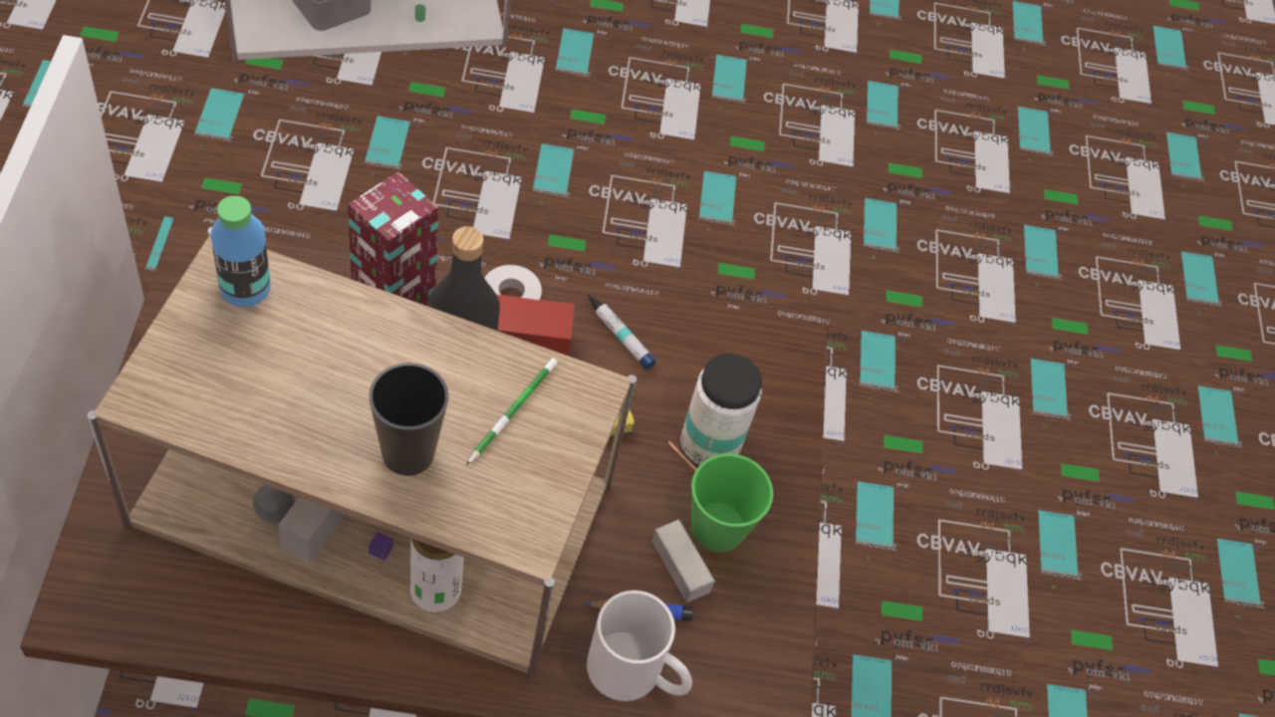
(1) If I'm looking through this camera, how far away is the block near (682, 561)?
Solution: Roughly 1.63 m
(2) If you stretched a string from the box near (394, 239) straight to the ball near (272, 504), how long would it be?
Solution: Roughly 0.31 m
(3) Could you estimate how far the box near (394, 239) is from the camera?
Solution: Roughly 1.61 m
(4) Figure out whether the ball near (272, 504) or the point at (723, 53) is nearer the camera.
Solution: The ball near (272, 504)
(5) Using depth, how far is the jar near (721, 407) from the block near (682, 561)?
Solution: Roughly 0.17 m
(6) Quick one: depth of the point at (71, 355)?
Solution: Roughly 1.74 m
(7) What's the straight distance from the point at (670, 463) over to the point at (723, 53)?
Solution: Roughly 1.42 m
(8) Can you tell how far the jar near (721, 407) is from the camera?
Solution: Roughly 1.63 m
